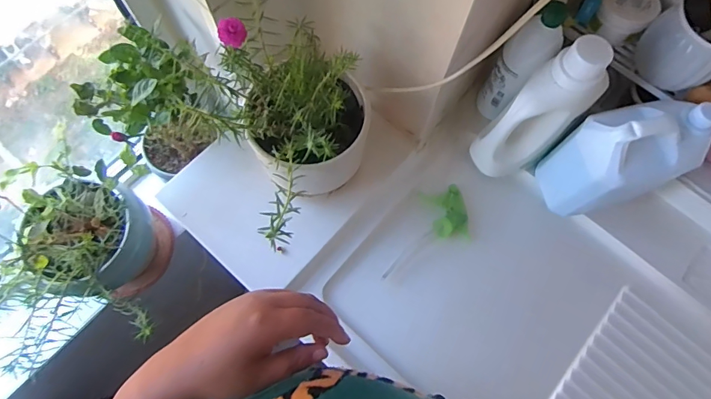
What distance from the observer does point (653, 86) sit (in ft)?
1.995

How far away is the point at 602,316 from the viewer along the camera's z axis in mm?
664

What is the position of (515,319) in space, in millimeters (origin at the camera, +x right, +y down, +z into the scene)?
(242, 180, 655)

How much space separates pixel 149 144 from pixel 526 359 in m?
0.723

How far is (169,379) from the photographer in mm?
340

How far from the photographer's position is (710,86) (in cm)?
58.6

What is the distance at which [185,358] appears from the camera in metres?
0.350

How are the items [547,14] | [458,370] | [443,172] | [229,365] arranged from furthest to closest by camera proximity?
[443,172]
[458,370]
[547,14]
[229,365]

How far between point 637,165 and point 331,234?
1.405ft

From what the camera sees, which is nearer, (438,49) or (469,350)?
(438,49)

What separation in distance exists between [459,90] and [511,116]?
182 mm

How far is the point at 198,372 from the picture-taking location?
0.339 metres

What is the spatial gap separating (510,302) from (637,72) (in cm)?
38.8

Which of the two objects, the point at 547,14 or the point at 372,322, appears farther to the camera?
the point at 372,322

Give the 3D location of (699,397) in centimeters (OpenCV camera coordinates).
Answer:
(50.9, 29.3, 64.6)

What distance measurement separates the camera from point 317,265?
652mm

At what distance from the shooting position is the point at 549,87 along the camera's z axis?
20.73 inches

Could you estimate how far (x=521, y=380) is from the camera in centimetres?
62.8

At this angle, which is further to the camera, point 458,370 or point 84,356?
point 84,356

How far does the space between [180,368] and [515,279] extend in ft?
1.662

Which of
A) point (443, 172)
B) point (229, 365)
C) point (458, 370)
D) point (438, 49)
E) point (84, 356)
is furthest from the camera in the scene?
point (84, 356)

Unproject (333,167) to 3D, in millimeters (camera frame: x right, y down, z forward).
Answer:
(-31, -47, 626)

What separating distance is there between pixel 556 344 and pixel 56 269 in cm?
74.7
